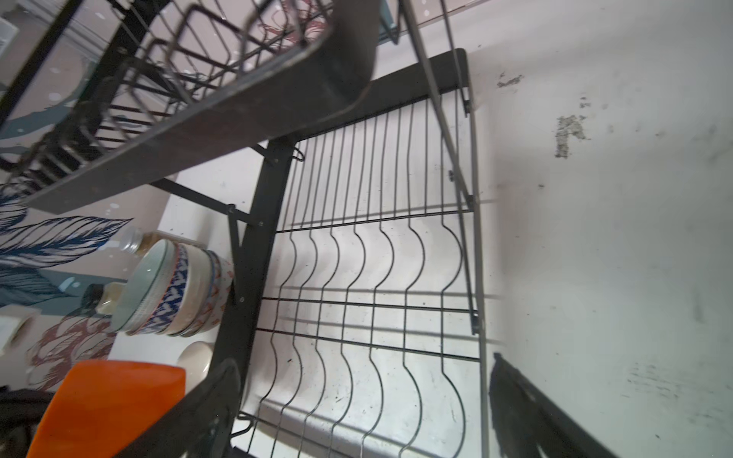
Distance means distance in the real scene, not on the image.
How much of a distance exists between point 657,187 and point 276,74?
29.9cm

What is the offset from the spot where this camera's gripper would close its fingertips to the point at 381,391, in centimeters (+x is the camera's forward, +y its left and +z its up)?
(15.8, -1.8, -10.1)

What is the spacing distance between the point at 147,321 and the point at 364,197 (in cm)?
29.1

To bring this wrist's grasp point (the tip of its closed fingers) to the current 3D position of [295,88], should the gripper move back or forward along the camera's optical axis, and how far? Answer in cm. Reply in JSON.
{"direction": "back", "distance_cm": 3.1}

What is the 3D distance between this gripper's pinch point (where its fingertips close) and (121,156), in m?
0.122

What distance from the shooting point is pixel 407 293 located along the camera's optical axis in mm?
268

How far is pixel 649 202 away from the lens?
209mm

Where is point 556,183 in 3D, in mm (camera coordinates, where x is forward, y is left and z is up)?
(246, -182, 37)

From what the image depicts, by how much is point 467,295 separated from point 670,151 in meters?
0.199

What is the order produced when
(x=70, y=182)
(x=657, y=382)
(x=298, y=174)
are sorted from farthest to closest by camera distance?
(x=298, y=174), (x=657, y=382), (x=70, y=182)

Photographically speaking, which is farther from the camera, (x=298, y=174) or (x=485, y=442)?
(x=298, y=174)

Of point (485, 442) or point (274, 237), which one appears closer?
point (485, 442)

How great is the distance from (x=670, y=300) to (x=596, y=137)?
14.0 centimetres

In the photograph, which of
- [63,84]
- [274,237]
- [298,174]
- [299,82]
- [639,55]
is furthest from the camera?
[63,84]

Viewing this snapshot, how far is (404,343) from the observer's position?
10.01 inches

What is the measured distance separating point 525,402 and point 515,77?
334mm

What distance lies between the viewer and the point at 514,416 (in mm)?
78

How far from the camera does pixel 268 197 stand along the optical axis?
1.185 feet

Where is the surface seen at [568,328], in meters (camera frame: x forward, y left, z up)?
(0.209, -0.165, -0.078)

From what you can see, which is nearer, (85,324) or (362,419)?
(362,419)

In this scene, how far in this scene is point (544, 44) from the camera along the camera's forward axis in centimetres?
29.6

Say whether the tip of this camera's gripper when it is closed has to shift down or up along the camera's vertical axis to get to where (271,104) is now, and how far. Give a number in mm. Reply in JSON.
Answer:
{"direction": "up", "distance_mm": 80}

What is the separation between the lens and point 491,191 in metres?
0.271

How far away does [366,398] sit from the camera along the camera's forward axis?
0.258m

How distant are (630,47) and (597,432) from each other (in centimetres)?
32.3

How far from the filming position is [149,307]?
0.295 meters

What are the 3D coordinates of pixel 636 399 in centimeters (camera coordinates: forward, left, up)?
(18.0, -19.0, -11.4)
